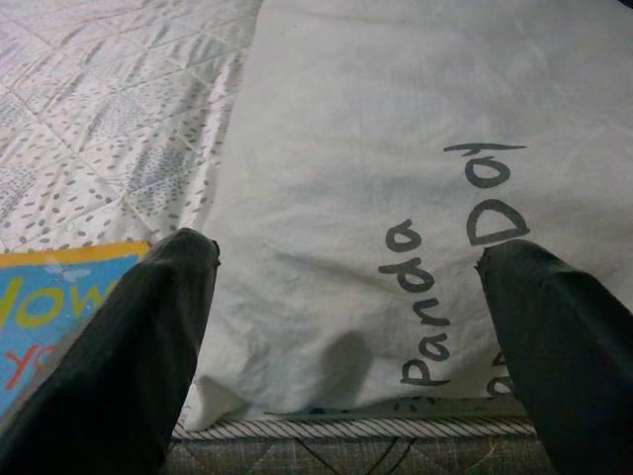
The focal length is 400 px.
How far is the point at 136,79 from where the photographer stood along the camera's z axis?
557 mm

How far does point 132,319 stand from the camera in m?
0.063

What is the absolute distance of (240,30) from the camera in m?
0.674

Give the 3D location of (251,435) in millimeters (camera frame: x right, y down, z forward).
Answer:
(-41, 122, 244)

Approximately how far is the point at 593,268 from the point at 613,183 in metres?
0.035

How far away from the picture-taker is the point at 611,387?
0.200 ft

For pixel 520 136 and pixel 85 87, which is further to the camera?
pixel 85 87

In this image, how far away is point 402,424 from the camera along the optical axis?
0.797 ft

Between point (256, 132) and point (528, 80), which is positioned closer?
point (528, 80)

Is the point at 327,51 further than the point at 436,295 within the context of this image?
Yes

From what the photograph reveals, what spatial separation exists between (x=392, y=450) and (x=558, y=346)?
8.06 inches

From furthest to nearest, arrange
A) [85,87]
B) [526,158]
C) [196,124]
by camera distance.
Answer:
[85,87] > [196,124] > [526,158]

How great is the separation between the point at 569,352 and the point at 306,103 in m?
0.201

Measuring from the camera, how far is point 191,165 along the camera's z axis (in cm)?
43.1

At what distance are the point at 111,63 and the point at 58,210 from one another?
12.61 inches

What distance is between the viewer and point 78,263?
0.332 m

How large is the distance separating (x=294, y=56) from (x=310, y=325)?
0.178 m

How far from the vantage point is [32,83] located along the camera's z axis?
1.820 feet

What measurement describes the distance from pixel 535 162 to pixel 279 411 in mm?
188

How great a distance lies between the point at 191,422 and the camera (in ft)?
0.807

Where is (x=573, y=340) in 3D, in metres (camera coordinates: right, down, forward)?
(0.043, 0.018, 0.068)

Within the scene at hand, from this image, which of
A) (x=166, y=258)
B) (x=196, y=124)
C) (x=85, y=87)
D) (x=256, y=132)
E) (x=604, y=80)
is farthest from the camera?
(x=85, y=87)

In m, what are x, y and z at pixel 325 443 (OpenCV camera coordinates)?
(0.004, 0.126, 0.243)
